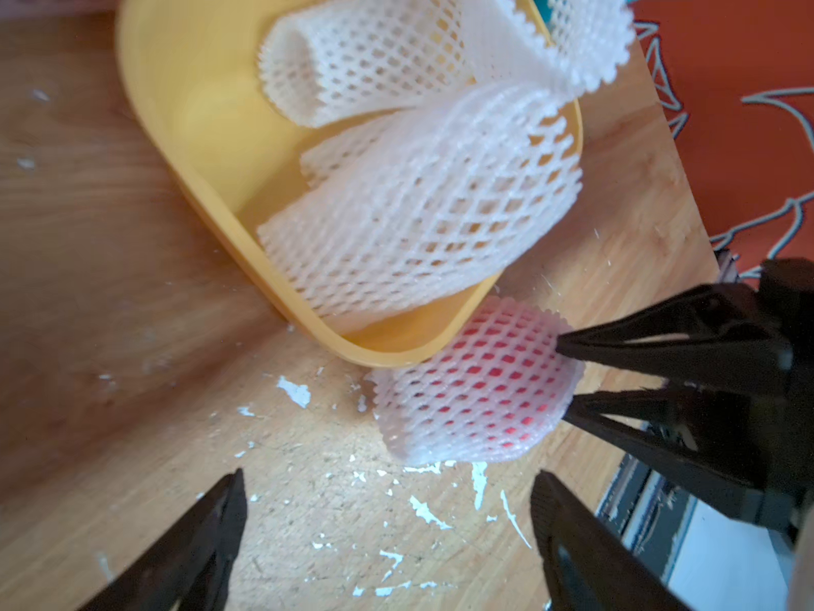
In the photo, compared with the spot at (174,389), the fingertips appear lower.
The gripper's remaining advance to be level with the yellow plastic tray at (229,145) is 0.122 meters.
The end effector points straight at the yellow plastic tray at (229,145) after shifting 0.080 meters to the left and 0.073 meters up.
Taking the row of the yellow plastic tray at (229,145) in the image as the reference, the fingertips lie below it.
